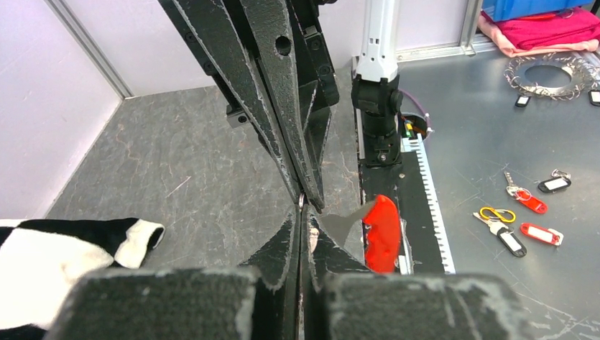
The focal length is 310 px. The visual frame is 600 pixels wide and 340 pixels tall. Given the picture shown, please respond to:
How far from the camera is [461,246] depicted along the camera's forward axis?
1.559ft

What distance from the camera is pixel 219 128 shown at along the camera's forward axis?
2.575ft

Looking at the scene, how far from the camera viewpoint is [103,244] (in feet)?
1.694

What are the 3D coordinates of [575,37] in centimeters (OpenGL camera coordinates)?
(64.2, 30.8, -70.8)

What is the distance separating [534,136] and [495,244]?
10.04 inches

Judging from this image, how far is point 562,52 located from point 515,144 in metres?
0.331

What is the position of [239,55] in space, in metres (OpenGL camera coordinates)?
(-0.029, 0.055, -0.151)

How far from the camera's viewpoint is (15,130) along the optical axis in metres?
0.688

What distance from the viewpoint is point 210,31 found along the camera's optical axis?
148 millimetres

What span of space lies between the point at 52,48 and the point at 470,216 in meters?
1.022

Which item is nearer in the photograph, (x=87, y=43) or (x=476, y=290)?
(x=476, y=290)

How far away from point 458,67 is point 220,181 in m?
0.631

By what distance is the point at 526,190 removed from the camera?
508 millimetres

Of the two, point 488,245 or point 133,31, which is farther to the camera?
point 133,31

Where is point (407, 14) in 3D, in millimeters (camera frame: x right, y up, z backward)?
(269, 387, -767)

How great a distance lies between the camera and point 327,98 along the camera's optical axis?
203 millimetres

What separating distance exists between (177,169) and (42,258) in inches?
12.29

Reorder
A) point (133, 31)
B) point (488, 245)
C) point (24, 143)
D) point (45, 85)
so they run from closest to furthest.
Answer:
point (488, 245) → point (24, 143) → point (45, 85) → point (133, 31)

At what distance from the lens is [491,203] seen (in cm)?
51.1

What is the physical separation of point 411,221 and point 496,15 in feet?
1.991

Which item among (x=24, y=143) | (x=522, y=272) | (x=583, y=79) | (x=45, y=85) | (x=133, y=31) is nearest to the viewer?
(x=522, y=272)

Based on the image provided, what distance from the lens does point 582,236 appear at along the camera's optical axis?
0.449 metres
